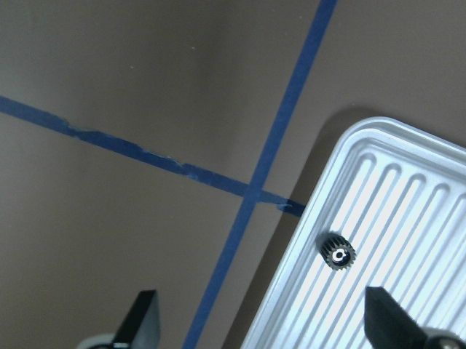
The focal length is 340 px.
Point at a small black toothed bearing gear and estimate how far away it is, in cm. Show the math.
Position in the image: (337, 251)
Endpoints: (323, 257), (348, 243)
Size in the image = √((348 - 323)² + (257 - 243)²) = 29 px
Actual size ≈ 2.0 cm
Depth = focal length · actual size / size in the image = 340 · 2.0 / 29 = 23.4 cm
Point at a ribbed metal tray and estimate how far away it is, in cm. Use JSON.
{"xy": [390, 190], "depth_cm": 23.3}
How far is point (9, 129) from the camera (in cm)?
21.7
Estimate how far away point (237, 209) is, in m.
0.234
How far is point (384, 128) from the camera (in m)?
0.219
